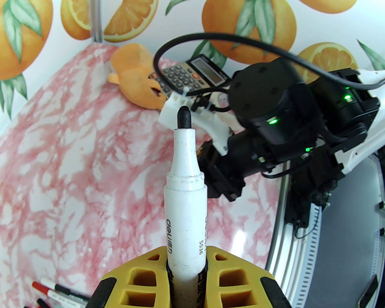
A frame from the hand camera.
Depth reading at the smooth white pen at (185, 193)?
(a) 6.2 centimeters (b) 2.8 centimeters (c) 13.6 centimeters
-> (a) 6.2 centimeters
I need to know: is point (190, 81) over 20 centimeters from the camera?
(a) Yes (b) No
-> (a) Yes
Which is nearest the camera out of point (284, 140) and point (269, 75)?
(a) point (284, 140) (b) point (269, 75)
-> (b) point (269, 75)
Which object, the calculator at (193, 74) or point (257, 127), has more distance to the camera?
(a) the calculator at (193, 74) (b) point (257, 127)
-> (a) the calculator at (193, 74)
